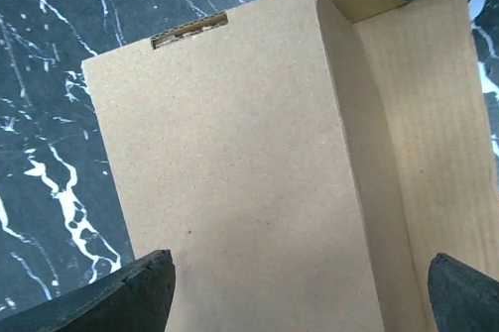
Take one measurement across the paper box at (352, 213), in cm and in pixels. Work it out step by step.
Real span: about 14.7 cm
Opposite edges: (137, 254), (497, 187)
Span in pixels = sqrt((497 - 137)^2 + (254 - 187)^2) = 366 px
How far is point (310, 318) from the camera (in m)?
0.147
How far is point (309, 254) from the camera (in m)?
0.144
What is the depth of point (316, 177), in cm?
14.0
